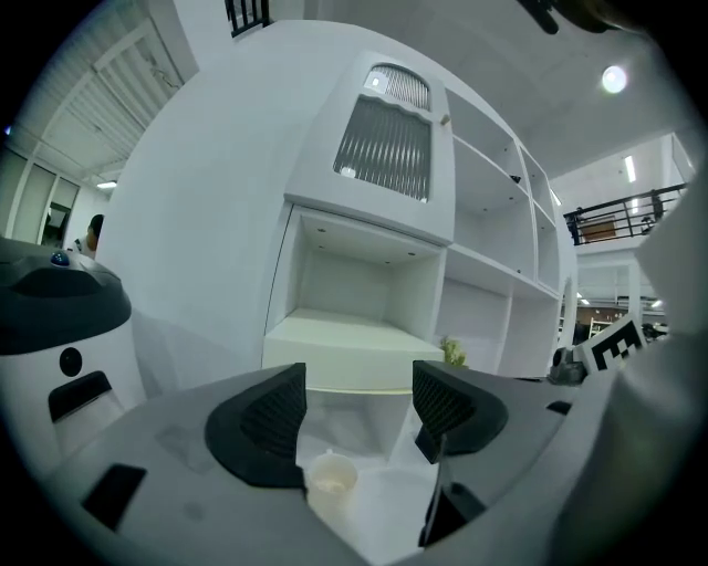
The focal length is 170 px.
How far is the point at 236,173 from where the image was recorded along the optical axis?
0.420 metres

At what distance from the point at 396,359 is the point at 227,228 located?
560 mm

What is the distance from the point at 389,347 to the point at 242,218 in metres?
0.525

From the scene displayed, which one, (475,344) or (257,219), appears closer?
(257,219)

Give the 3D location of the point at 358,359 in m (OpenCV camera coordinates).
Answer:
(0.003, 0.092, 0.187)

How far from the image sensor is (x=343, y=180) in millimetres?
234

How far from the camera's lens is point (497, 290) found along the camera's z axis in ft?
1.848

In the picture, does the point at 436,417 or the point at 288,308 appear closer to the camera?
the point at 436,417

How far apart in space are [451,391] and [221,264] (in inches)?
22.66

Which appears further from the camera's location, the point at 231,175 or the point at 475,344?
the point at 475,344

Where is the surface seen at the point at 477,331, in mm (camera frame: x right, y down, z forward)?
(504, 203, 593)

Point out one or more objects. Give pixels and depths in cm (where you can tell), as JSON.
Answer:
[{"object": "slab", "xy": [354, 352], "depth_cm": 18.8}, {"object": "small white cup", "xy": [330, 478]}]

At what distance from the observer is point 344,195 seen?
23.3 centimetres

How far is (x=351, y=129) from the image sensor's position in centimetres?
24.2

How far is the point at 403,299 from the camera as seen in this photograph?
1.278ft

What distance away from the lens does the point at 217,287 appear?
413 millimetres

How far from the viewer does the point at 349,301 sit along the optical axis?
0.475 m

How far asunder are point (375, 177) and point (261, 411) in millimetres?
308
